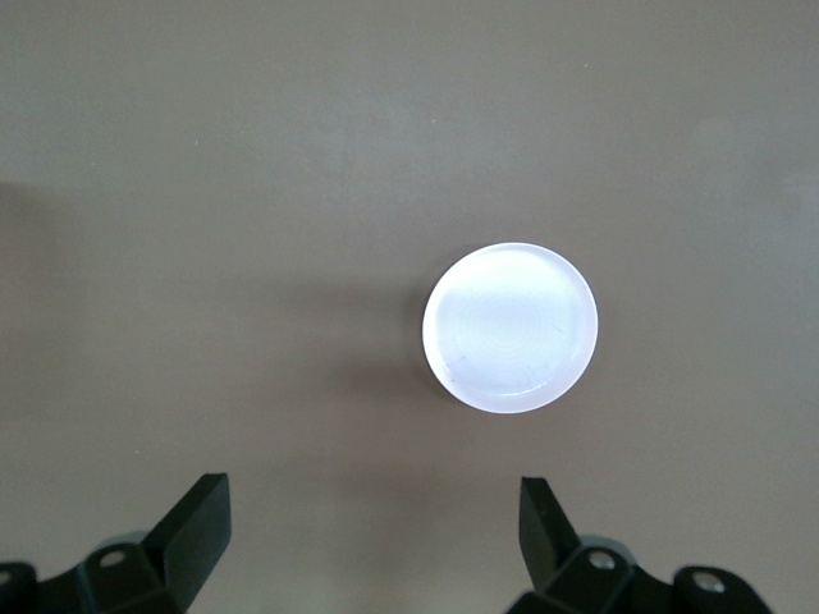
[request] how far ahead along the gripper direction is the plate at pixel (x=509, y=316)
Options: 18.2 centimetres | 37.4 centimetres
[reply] 37.4 centimetres
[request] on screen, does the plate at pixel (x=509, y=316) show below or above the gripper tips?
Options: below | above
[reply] above
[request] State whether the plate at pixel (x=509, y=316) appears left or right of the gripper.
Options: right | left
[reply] right
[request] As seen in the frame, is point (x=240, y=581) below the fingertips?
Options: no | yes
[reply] yes
